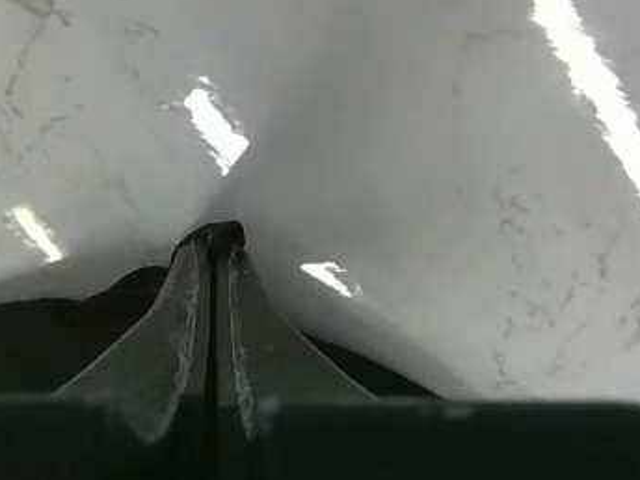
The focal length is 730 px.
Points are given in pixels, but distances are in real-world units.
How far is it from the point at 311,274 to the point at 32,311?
6.8 centimetres

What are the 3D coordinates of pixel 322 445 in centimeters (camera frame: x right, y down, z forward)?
(0.0, 0.9, 3.4)

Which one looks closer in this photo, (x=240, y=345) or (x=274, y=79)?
(x=240, y=345)

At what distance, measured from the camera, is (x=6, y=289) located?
0.169 m

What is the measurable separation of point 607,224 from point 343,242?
1.89 inches

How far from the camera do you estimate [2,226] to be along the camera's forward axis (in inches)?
6.29

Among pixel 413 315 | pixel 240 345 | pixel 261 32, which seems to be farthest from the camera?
pixel 413 315

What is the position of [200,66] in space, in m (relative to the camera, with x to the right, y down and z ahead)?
(-0.023, -0.033, 0.133)

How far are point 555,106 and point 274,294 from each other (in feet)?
0.221

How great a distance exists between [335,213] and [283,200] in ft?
0.035

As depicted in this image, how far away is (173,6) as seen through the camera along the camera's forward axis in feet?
0.421

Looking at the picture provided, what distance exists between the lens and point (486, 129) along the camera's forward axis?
0.132m

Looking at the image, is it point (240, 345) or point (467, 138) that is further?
point (467, 138)

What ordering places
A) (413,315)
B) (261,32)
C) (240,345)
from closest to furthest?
(240,345) → (261,32) → (413,315)

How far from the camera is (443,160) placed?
0.136m

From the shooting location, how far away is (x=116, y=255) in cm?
15.9

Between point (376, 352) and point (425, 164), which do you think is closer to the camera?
point (425, 164)

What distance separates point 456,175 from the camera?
13.7 centimetres

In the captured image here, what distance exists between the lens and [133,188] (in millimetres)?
149

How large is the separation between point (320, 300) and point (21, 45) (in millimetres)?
81

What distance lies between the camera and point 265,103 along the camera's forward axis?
135 mm

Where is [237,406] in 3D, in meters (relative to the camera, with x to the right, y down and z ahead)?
(-0.008, 0.016, 0.073)

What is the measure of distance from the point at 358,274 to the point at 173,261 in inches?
1.52
